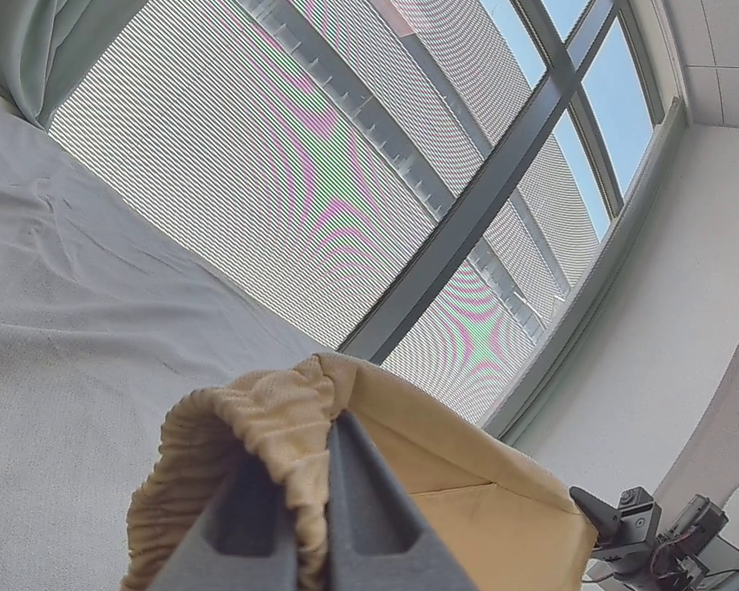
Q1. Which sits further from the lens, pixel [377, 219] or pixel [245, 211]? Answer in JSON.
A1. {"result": "pixel [377, 219]"}

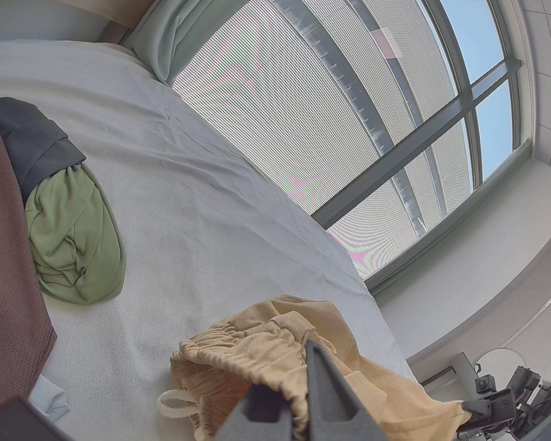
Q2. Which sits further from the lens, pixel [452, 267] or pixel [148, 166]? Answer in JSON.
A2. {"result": "pixel [452, 267]"}

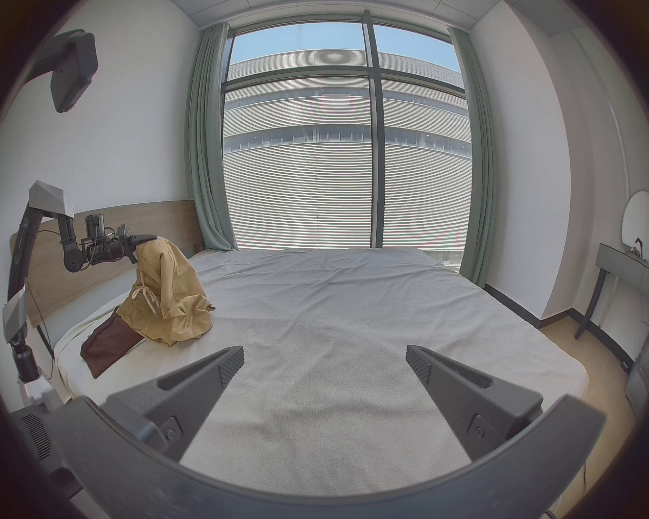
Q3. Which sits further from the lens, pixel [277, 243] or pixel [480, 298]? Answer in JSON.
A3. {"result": "pixel [277, 243]"}

